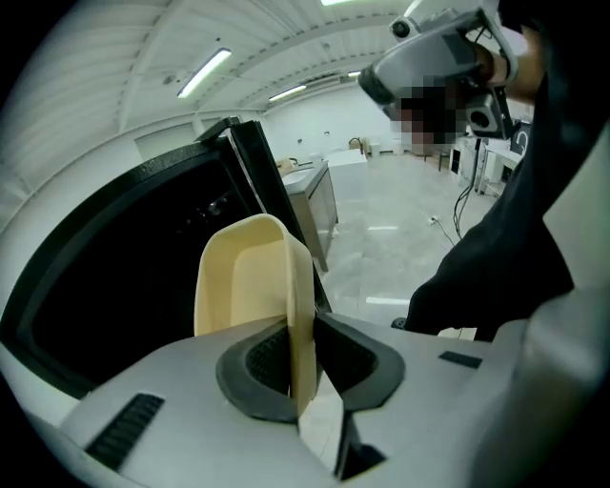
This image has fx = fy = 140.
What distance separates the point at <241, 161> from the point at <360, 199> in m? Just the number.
2.23
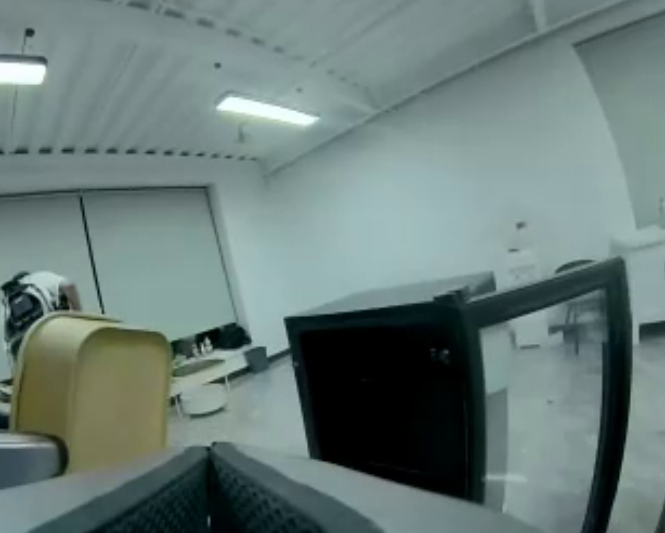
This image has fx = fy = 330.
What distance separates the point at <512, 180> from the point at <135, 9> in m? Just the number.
3.54
